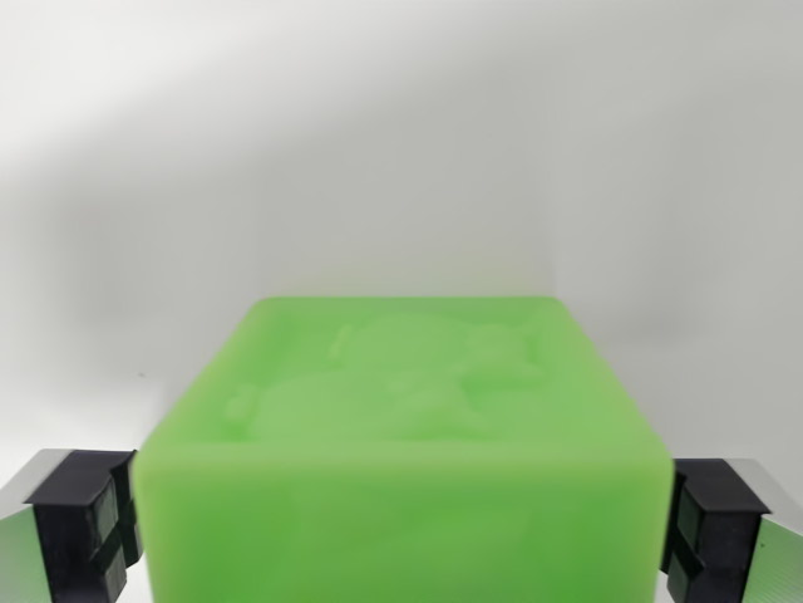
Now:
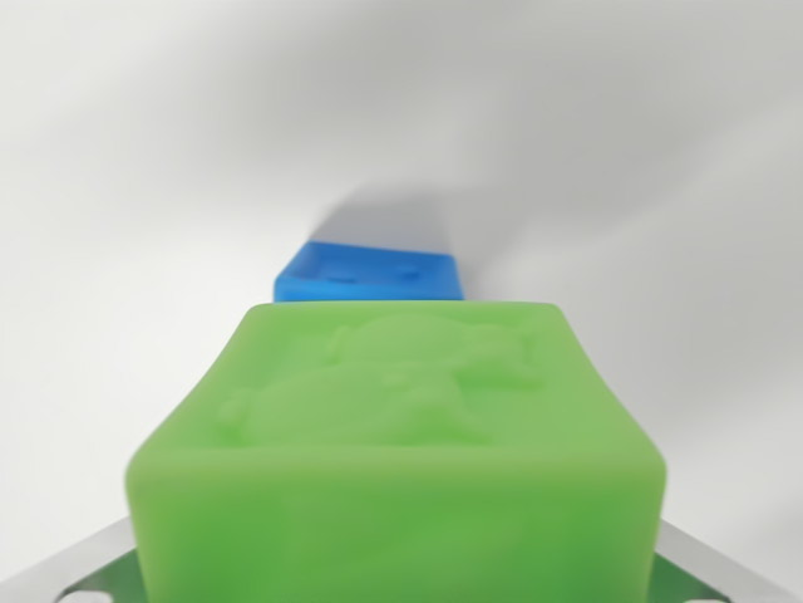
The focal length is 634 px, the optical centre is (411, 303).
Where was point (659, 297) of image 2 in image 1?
out of view
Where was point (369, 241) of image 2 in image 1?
out of view
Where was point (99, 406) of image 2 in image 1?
out of view
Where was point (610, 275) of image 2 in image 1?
out of view
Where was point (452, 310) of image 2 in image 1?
moved
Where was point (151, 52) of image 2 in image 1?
out of view
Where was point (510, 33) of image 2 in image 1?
[68, 324]
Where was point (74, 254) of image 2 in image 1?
out of view
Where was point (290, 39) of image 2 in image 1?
out of view
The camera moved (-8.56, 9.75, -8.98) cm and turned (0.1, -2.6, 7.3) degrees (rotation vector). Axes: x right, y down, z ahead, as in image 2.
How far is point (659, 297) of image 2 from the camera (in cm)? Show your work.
Same point in image 1: out of view, so can't triangulate
Depth by eye ~ 23.0 cm
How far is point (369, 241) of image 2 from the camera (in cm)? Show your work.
Same point in image 1: out of view, so can't triangulate
Depth by eye ~ 22.6 cm
